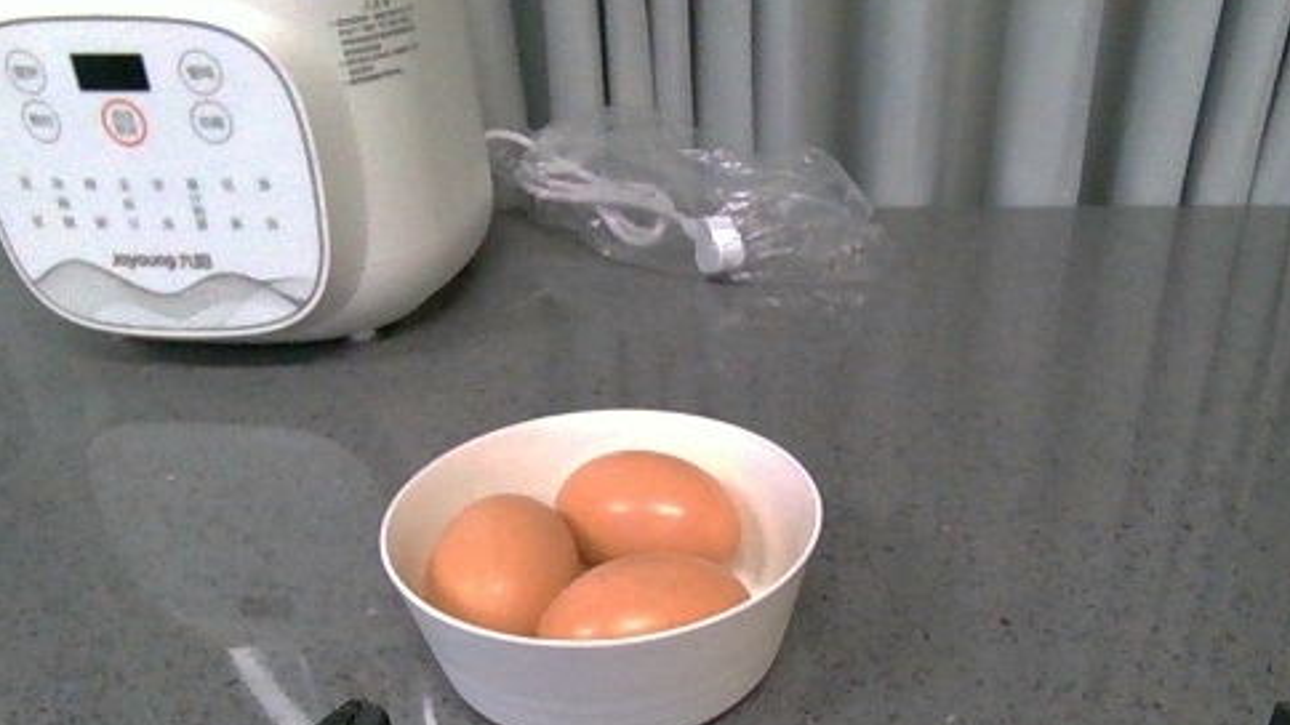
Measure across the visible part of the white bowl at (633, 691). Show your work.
Actual span ~ 10.7 cm
Edge pixels: (404, 597), (805, 560)
Span in the image = sqrt((805 - 404)**2 + (597 - 560)**2) = 403 px
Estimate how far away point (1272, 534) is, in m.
0.357
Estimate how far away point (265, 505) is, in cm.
38.4
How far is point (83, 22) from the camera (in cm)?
40.3
